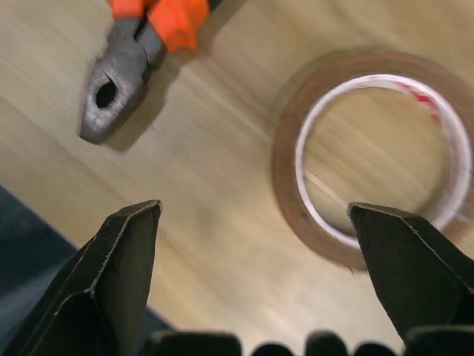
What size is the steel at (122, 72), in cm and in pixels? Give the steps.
Physical size ≈ 6.9 cm
Endpoints: (89, 142), (147, 23)
Size in the image = √((147 − 89)² + (142 − 23)²) = 132 px
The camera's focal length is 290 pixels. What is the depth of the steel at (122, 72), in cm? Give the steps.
Distance from the camera = focal length × physical size / size in the image = 290 × 6.9 / 132 = 15.2 cm
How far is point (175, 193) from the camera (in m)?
0.175
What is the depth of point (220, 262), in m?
0.175
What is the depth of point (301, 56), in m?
0.173
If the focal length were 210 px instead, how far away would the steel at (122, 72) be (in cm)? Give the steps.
Distance from the camera = focal length × physical size / size in the image = 210 × 6.9 / 132 = 11.0 cm
